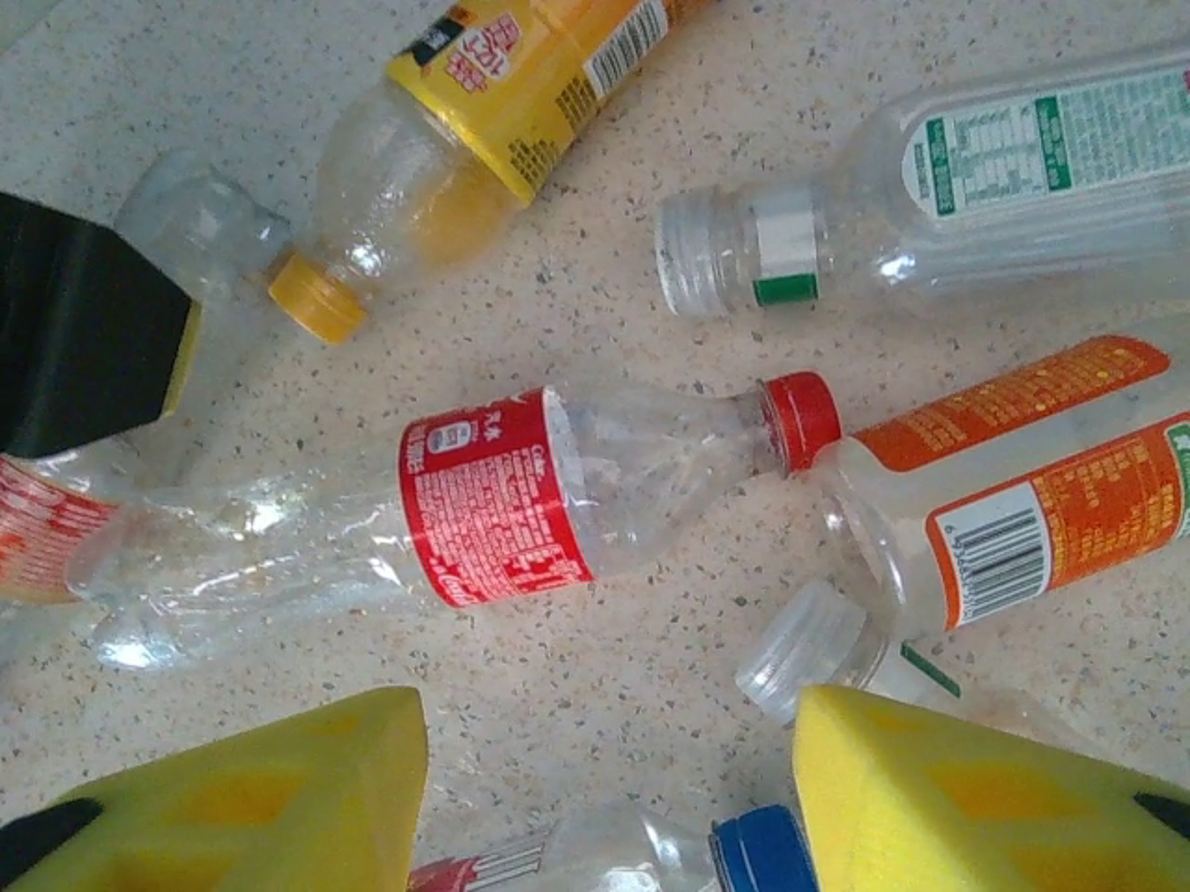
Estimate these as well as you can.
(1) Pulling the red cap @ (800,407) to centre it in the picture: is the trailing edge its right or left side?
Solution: right
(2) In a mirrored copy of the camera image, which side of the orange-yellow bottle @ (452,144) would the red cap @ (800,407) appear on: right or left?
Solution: left
